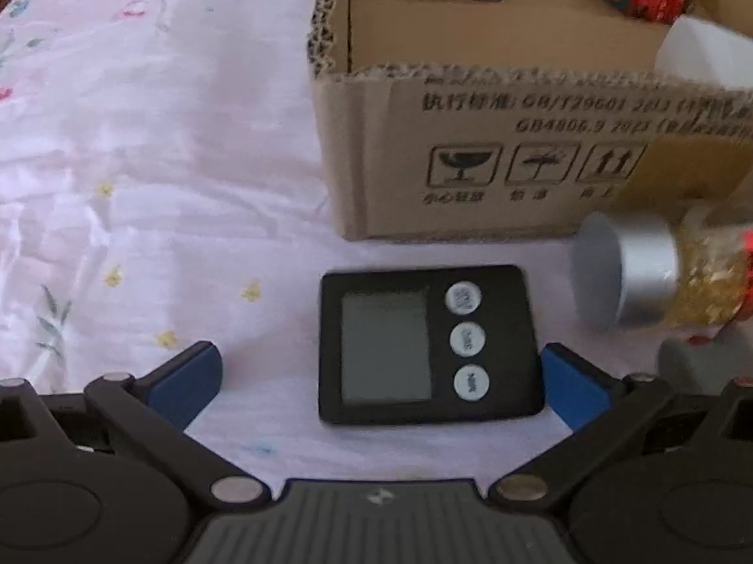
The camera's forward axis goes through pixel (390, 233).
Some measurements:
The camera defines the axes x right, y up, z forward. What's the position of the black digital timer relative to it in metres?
(0.016, -0.034, 0.143)

